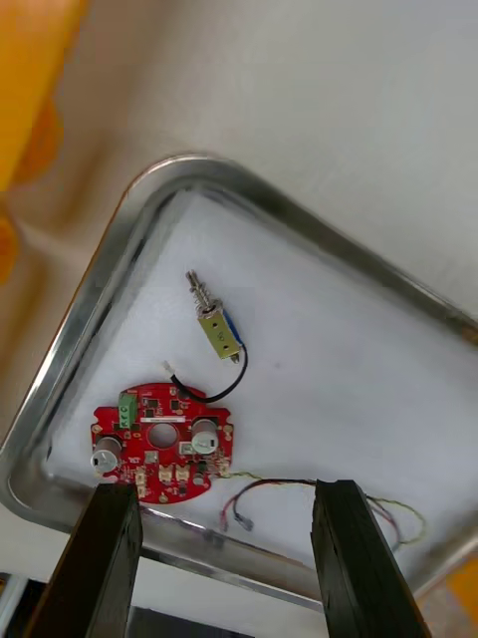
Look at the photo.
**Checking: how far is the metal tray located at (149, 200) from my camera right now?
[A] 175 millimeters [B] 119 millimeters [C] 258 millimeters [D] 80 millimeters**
[A] 175 millimeters

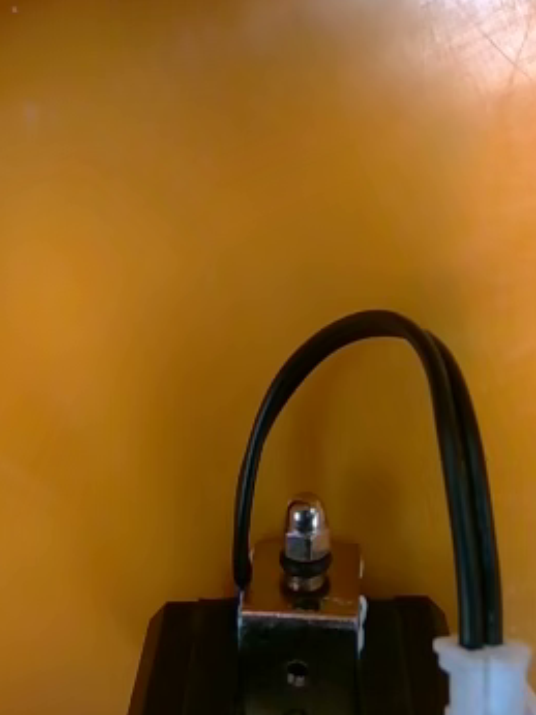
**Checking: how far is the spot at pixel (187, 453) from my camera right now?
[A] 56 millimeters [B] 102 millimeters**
[B] 102 millimeters

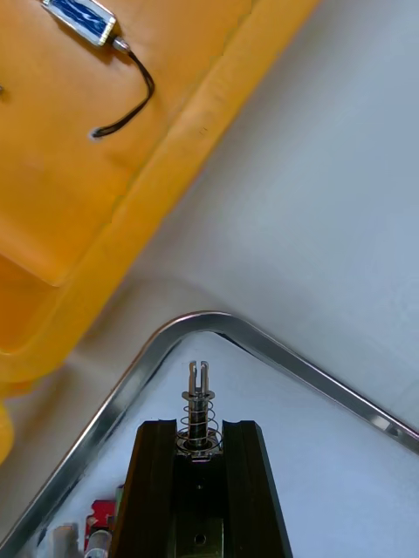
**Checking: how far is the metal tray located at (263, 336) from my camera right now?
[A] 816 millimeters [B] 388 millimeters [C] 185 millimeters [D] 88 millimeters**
[C] 185 millimeters

